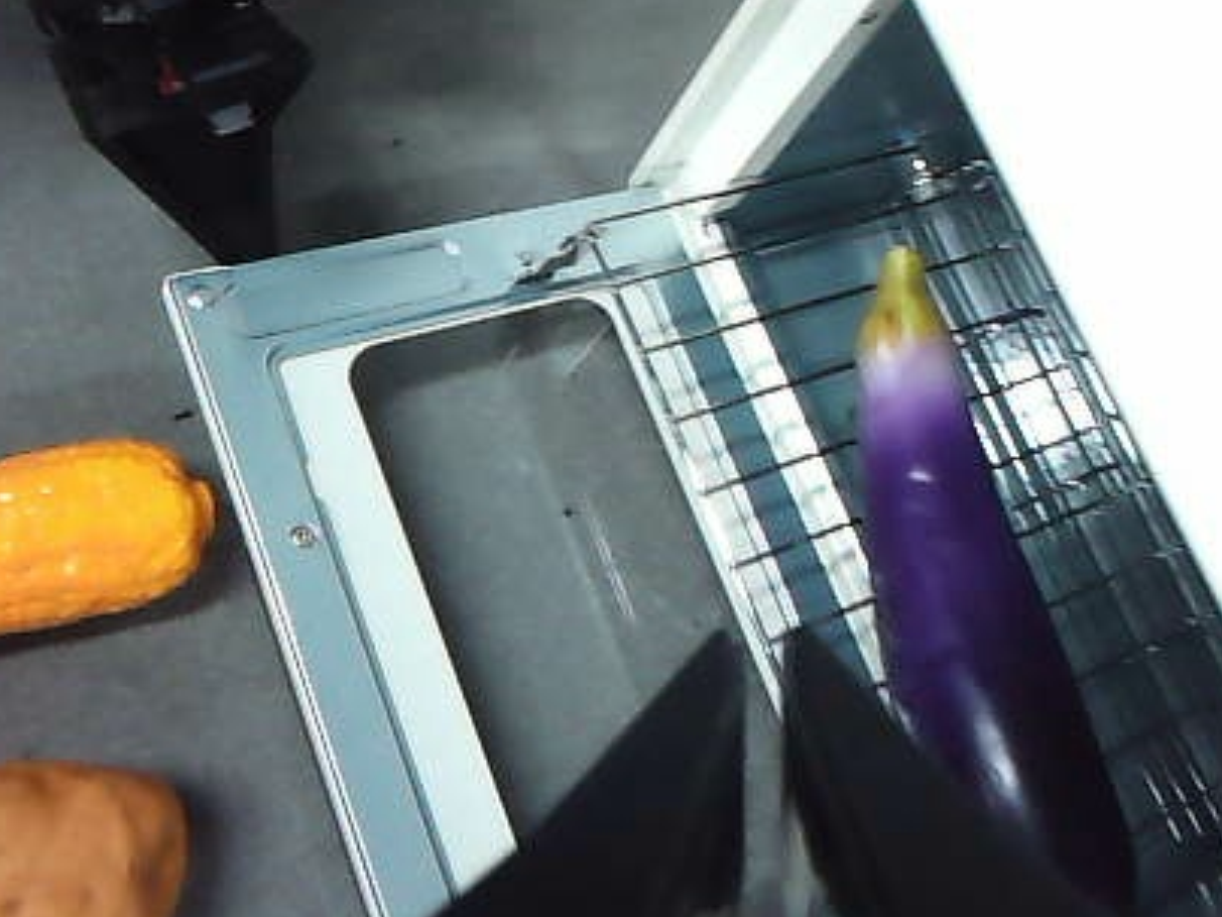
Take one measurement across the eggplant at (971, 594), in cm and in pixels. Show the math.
Physical size ≈ 4.4 cm
Edges: (881, 627), (1029, 574)
Apparent size = √((1029 - 881)² + (627 - 574)²) = 157 px
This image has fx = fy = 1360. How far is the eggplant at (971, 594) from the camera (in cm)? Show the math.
Distance = focal length × physical size / apparent size = 1360 × 4.4 / 157 = 38.1 cm
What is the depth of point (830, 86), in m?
0.400
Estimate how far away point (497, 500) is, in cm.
45.1
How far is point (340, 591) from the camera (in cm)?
38.4
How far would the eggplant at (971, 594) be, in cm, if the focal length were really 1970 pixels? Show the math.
Distance = focal length × physical size / apparent size = 1970 × 4.4 / 157 = 55.2 cm
